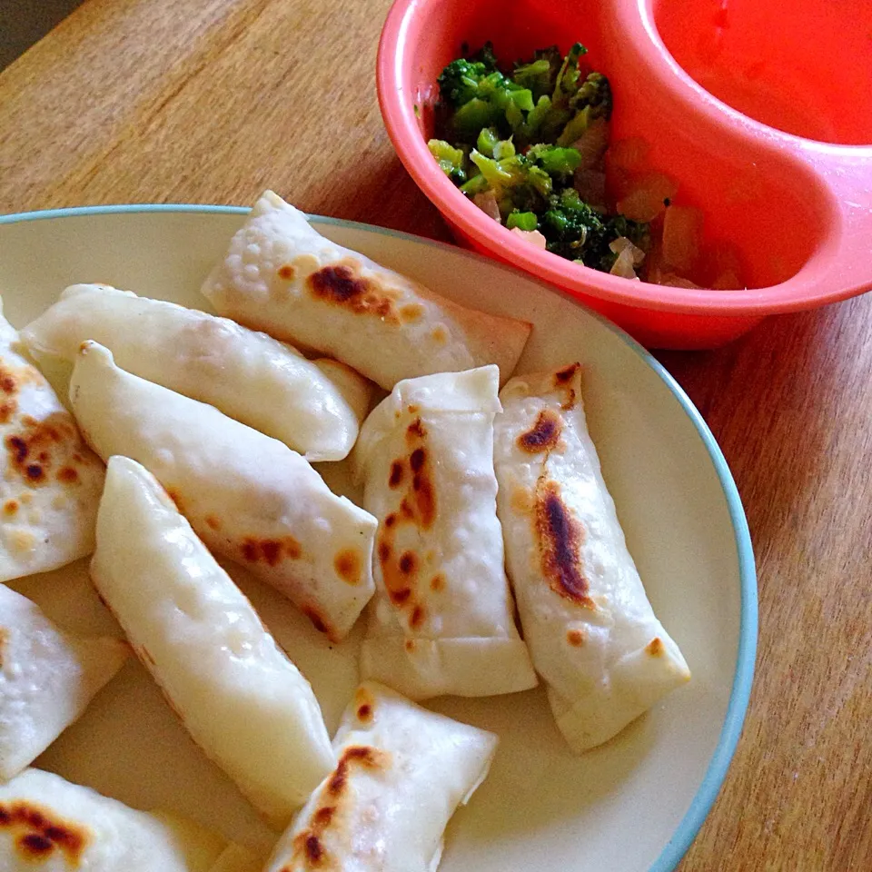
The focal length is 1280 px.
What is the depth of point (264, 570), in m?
0.281
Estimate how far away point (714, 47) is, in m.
0.375
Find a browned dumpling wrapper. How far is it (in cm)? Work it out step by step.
Pixel: (350, 302)
Edge pixels: (224, 256), (513, 365)
Size in the image = sqrt((513 - 224)**2 + (365 - 256)**2) = 309 px
True size ~ 7.3 cm
Distance = focal length * true size / size in the image = 1280 * 7.3 / 309 = 30.2 cm
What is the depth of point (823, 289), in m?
0.290
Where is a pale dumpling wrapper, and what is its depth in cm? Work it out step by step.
Pixel: (576, 566)
Edge pixels: (524, 375), (617, 732)
Size in the image = sqrt((617 - 524)**2 + (732 - 375)**2) = 369 px
True size ~ 7.9 cm
Distance = focal length * true size / size in the image = 1280 * 7.9 / 369 = 27.4 cm
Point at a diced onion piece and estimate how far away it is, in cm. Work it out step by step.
Pixel: (681, 237)
Edge pixels: (678, 272), (684, 206)
Size in the image = sqrt((684 - 678)**2 + (272 - 206)**2) = 66 px
True size ~ 1.7 cm
Distance = focal length * true size / size in the image = 1280 * 1.7 / 66 = 33.0 cm
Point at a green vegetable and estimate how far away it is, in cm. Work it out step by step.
Pixel: (531, 146)
Edge pixels: (468, 54), (609, 268)
Size in the image = sqrt((609 - 468)**2 + (268 - 54)**2) = 256 px
True size ~ 6.8 cm
Distance = focal length * true size / size in the image = 1280 * 6.8 / 256 = 34.0 cm
